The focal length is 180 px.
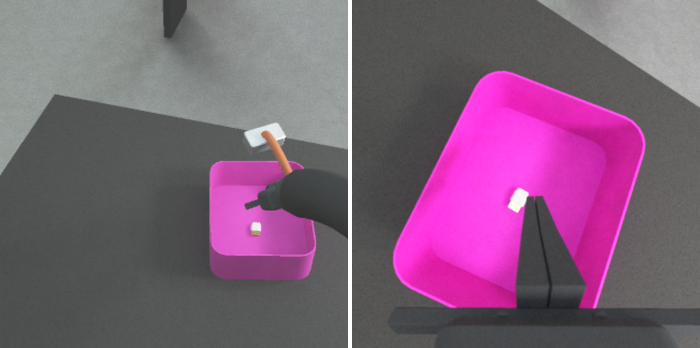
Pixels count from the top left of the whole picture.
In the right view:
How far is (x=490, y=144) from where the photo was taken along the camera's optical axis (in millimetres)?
243

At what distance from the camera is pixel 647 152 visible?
26.4 cm

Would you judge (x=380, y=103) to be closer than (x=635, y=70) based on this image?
Yes

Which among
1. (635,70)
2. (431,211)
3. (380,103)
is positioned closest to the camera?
(431,211)

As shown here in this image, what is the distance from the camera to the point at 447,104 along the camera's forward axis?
250mm

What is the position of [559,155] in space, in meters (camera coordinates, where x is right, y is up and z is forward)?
(0.044, 0.026, 0.249)

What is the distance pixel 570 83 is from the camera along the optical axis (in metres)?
0.27

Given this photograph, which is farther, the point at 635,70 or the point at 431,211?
the point at 635,70

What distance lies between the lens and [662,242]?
245 mm

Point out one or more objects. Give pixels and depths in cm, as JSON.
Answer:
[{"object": "bin", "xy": [532, 157], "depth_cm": 24.5}, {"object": "plug", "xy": [518, 199], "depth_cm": 22.6}]

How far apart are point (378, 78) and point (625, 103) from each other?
0.37 meters

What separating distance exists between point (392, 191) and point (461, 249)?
0.12m

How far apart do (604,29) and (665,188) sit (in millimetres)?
1177

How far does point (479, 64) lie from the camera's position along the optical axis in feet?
0.87

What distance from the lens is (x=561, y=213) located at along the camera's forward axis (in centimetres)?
23.6

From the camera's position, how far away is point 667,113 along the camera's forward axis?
0.28m

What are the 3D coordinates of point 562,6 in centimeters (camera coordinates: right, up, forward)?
(20.3, 97.1, 104.5)

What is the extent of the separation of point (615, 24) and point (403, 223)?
4.623ft
